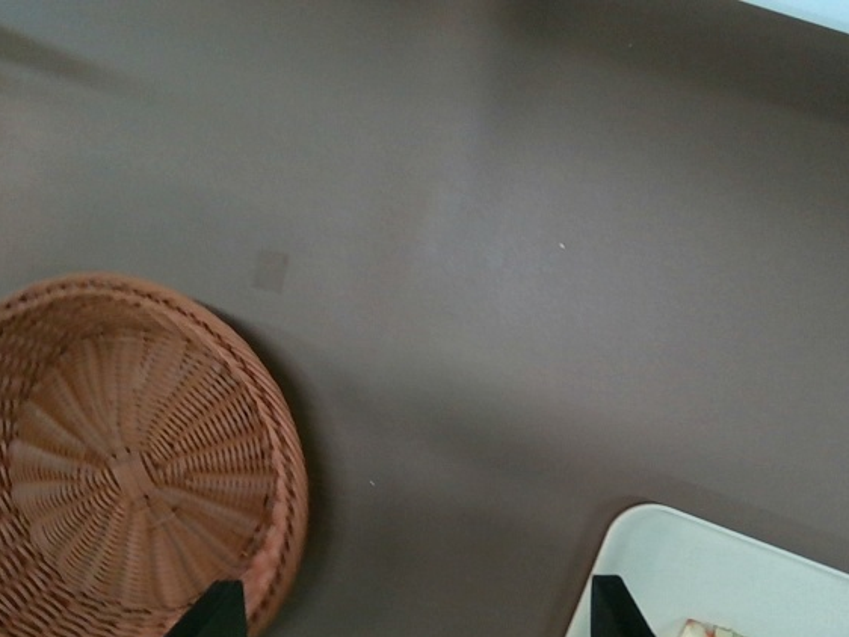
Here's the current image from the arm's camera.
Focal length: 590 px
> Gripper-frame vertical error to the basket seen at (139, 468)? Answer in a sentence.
The TCP, moving up or down in the gripper's own frame to center on the basket seen at (139, 468), needs to go 67mm down.
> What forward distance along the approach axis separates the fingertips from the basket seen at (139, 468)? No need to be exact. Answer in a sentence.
Counting only the direction the gripper points, the basket is ahead of the jaw tips by 272mm.
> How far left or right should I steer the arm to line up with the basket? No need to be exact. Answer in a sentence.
The off-center distance of the basket from the gripper centerline is 227mm to the left.
